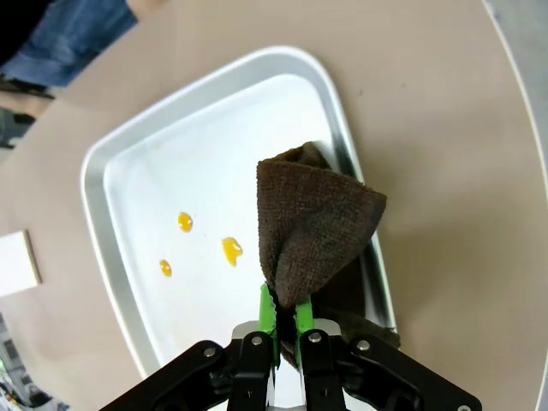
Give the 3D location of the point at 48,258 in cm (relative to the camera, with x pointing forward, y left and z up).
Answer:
(43.1, 38.5, -7.9)

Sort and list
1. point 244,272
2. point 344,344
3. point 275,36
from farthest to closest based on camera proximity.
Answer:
point 244,272 > point 275,36 > point 344,344

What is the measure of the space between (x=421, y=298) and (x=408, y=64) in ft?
0.59

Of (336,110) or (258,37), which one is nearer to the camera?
(336,110)

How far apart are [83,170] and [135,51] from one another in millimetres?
149

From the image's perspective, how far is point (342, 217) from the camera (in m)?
0.12

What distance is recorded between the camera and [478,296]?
7.94 inches

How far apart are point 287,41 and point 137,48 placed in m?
0.18

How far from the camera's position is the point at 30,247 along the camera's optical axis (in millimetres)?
454

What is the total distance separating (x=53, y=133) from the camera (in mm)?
380

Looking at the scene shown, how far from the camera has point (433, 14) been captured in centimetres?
18.5

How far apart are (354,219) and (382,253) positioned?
123 millimetres

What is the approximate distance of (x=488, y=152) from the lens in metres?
0.19

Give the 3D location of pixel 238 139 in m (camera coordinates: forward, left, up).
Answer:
(0.262, 0.030, 0.062)

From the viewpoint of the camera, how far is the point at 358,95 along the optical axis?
0.719 ft

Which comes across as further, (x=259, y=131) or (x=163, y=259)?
(x=163, y=259)

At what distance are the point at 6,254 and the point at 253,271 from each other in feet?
1.69

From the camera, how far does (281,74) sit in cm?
23.8

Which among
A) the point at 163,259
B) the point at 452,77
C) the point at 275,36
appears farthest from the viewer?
the point at 163,259

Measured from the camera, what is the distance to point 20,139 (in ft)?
1.42

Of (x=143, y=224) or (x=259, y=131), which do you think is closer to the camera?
(x=259, y=131)

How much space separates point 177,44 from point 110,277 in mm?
266

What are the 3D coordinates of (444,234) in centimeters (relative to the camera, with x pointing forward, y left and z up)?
(20.8, -12.7, -1.7)
